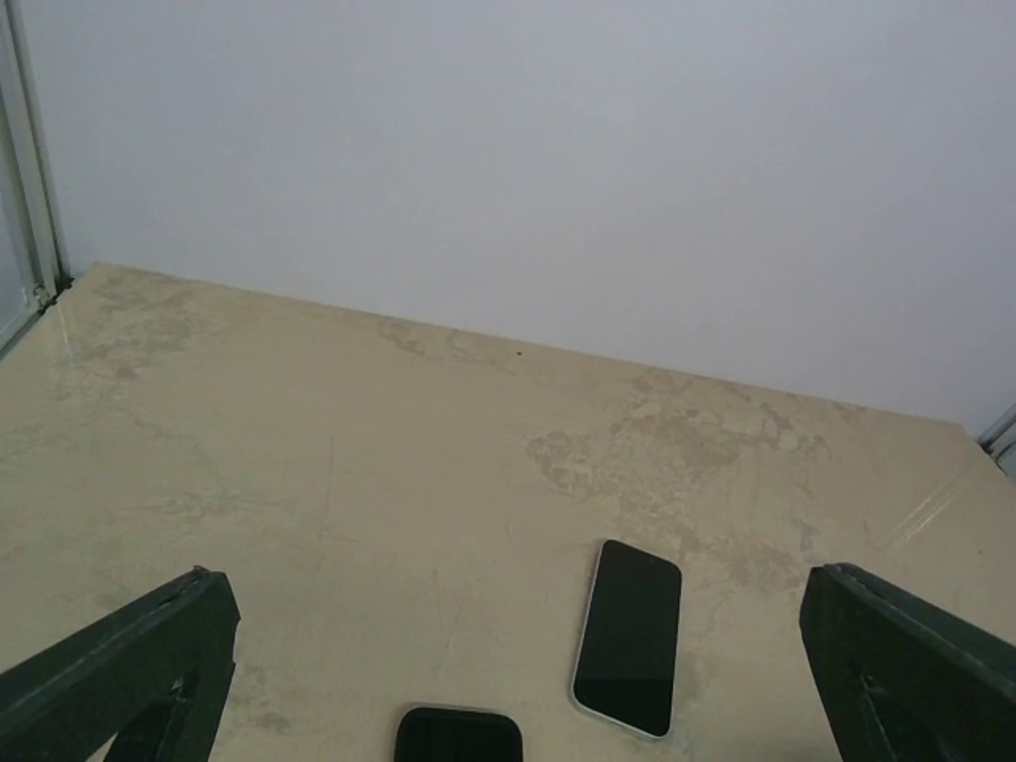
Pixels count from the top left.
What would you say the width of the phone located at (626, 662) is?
0.070 meters
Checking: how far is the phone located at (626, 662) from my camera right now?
0.435 meters
